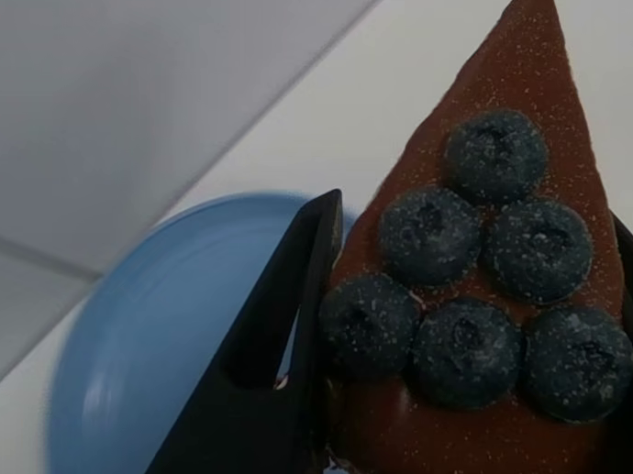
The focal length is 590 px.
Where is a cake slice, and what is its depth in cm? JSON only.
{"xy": [460, 428], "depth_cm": 9.3}
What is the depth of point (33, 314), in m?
0.325
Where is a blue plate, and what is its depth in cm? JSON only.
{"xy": [161, 309], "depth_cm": 32.1}
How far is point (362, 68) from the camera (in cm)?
34.9
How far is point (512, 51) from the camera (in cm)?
11.4
